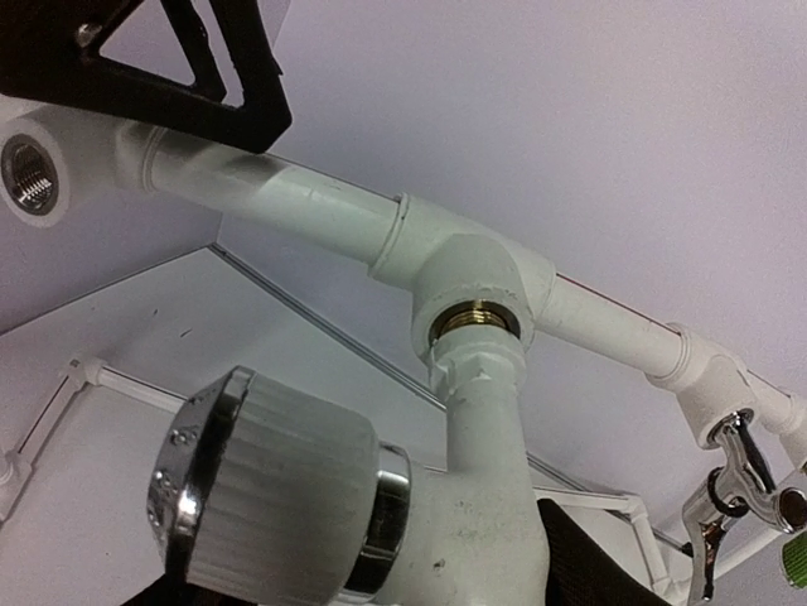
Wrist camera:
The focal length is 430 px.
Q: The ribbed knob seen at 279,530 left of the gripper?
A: Yes.
